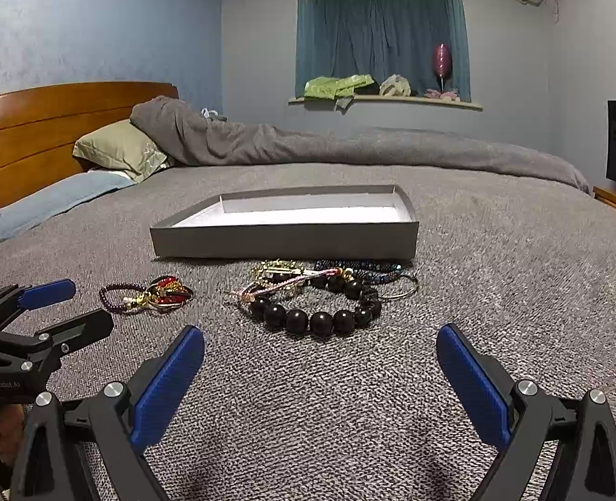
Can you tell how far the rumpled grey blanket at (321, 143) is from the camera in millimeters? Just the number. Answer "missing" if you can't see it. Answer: 936
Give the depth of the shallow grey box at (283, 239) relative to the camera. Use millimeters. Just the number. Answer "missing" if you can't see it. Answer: 271
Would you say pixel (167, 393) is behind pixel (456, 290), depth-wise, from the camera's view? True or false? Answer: False.
